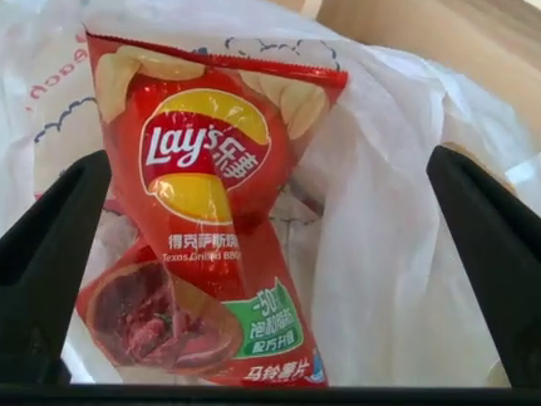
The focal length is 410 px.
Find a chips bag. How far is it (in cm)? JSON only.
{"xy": [191, 311], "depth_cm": 17.2}
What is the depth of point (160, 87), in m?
0.198
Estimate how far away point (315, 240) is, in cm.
28.3
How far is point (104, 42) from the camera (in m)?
0.205
